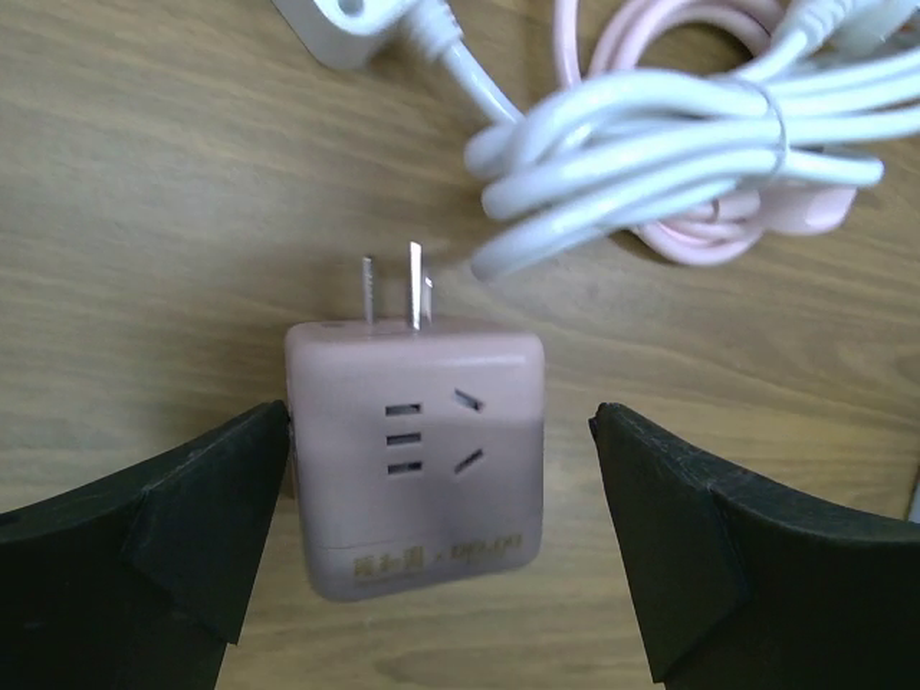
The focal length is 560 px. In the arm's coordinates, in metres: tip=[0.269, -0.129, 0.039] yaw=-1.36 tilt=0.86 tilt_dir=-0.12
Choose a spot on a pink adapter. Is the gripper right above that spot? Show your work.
Pink adapter: at (417, 413)
Going straight down, the gripper lands at: (442, 414)
Error right in the image ≈ -0.015 m
Error up in the image ≈ 0.007 m
Image right, in the arm's axes = (cos(yaw), sin(yaw)) = (cos(-1.36), sin(-1.36)) = (0.209, -0.978)
Image up, in the arm's axes = (-sin(yaw), cos(yaw)) = (0.978, 0.209)
Move = error right · image right + error up · image up = -0.015 · (0.209, -0.978) + 0.007 · (0.978, 0.209) = (0.004, 0.016) m
Goal = tip + move = (0.269, -0.129) + (0.004, 0.016) = (0.273, -0.113) m
Distance to move = √(0.004² + 0.016²) = 0.016 m
Lined up (within 0.02 m)? 0.016 < 0.02, so yes
